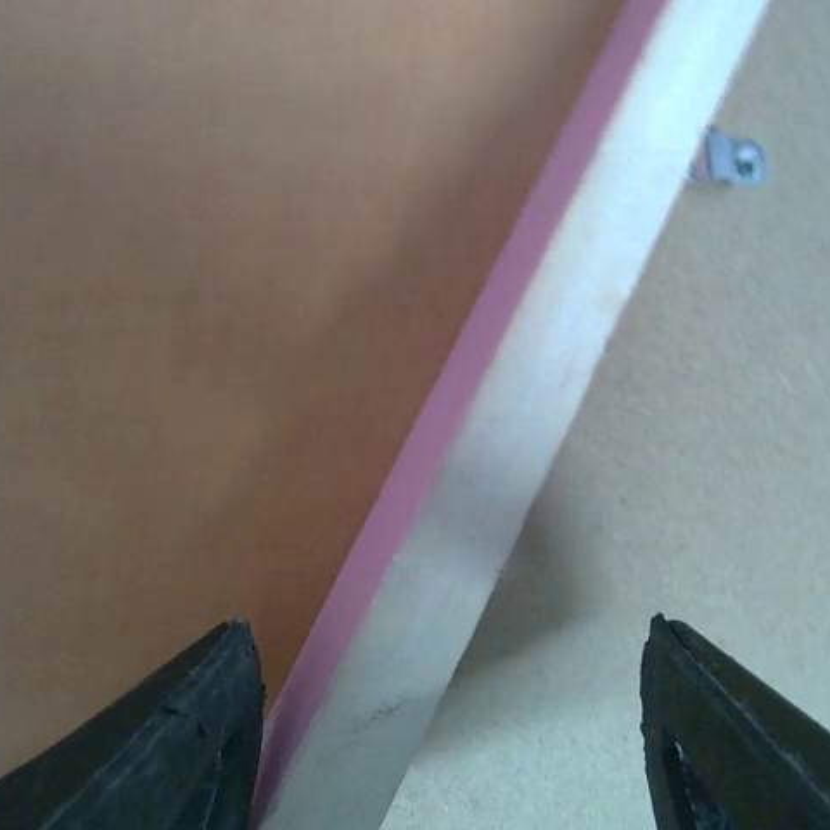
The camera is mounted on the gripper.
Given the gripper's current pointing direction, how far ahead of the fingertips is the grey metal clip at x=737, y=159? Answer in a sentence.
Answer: Only counting the approach direction, the grey metal clip at x=737, y=159 is forward of the fingertip plane by 5.9 cm.
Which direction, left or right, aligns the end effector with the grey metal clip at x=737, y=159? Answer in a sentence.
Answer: The lateral correction needed for the grey metal clip at x=737, y=159 is to the right.
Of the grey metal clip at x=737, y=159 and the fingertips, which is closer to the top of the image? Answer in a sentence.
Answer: The grey metal clip at x=737, y=159 is closer to the top edge than the fingertips.
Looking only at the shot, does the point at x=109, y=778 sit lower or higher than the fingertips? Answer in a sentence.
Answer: The point at x=109, y=778 is lower in the shot.
